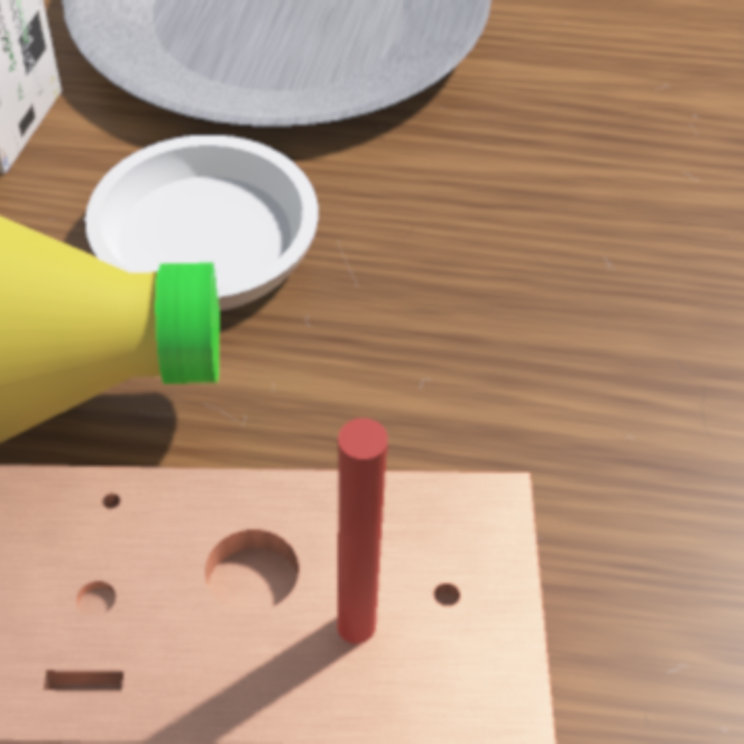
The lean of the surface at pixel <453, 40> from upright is 67 deg.
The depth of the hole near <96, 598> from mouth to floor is 3 millimetres.
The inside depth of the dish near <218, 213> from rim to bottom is 9 millimetres.
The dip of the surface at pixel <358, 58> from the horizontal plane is 1 deg.
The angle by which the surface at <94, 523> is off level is 0 deg.
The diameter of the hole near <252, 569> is 21 millimetres.
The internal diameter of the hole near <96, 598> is 9 millimetres.
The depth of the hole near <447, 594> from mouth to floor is 4 millimetres.
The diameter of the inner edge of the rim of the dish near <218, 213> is 58 millimetres.
